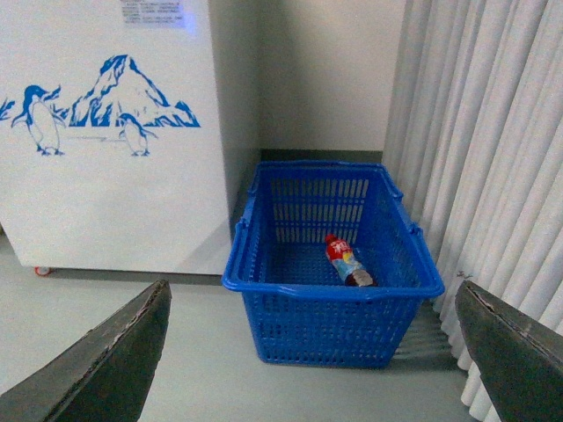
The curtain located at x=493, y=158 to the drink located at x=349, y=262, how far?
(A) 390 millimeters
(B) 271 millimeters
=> A
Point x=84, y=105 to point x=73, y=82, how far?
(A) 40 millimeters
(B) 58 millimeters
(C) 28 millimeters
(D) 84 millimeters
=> A
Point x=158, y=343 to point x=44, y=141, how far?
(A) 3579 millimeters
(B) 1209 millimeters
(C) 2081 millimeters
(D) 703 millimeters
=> D
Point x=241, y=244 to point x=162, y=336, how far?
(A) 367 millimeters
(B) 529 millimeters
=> B
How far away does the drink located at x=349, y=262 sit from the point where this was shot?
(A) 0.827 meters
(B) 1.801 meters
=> A
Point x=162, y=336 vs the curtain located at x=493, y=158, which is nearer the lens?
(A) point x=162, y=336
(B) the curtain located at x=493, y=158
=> A
